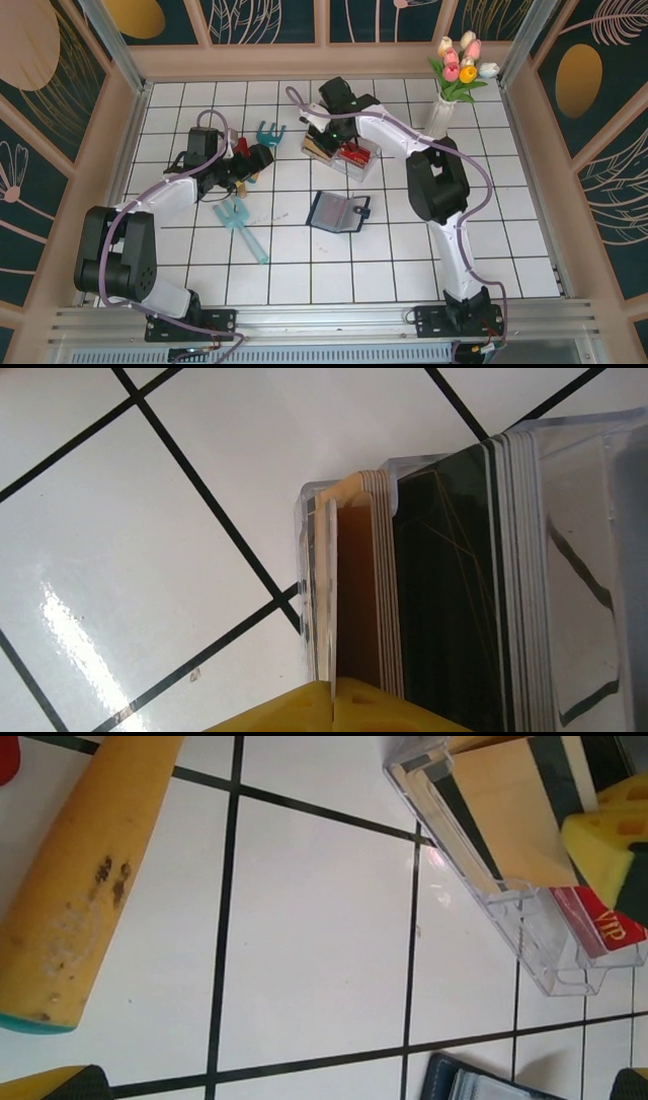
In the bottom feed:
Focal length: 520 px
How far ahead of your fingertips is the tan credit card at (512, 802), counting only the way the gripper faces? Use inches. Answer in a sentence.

Measured along the approach axis, the fingertips are short of the tan credit card at (512, 802) by 6.1 in.

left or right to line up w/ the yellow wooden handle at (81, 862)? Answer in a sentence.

The lateral correction needed for the yellow wooden handle at (81, 862) is to the left.

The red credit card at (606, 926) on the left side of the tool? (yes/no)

no

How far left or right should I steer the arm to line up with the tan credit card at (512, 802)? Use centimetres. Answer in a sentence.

Compared with the fingertips, the tan credit card at (512, 802) sits off to the side by 6.8 cm right.

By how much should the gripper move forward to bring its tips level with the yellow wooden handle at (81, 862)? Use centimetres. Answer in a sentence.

The approach depth from the fingertips to the yellow wooden handle at (81, 862) is about 4.6 cm.

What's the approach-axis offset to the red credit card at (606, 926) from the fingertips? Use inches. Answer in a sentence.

In the pointing direction, the distance still to close between the jaws and the red credit card at (606, 926) is 7.8 in.

